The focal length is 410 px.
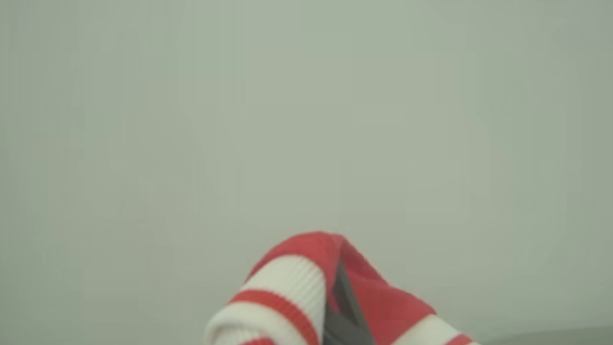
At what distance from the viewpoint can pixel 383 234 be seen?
2.103 ft

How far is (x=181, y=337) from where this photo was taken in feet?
2.395

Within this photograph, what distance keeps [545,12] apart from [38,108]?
2.467 ft

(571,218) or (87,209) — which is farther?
(87,209)

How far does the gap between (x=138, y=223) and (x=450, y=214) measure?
506 mm

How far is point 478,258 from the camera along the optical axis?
2.064 ft

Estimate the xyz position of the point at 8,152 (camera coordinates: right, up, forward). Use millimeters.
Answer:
(-509, 34, 695)

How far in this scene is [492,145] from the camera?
59.2cm

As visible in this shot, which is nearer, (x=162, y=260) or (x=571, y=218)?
(x=571, y=218)

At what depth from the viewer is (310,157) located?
0.632m

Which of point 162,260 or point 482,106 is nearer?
point 482,106

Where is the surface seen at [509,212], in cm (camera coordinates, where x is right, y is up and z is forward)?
(29.4, -5.8, 60.7)

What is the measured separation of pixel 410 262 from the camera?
64.5 cm

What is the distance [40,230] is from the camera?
2.360 feet

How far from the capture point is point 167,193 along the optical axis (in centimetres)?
67.5

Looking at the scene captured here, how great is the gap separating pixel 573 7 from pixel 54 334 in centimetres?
100.6

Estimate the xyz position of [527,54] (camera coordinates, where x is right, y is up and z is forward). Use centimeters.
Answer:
(28.4, 15.1, 56.3)

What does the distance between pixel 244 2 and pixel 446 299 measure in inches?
21.20

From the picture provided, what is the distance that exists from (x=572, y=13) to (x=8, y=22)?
801 mm

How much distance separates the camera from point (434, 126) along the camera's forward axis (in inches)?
23.55

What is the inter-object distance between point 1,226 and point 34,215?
0.261 ft
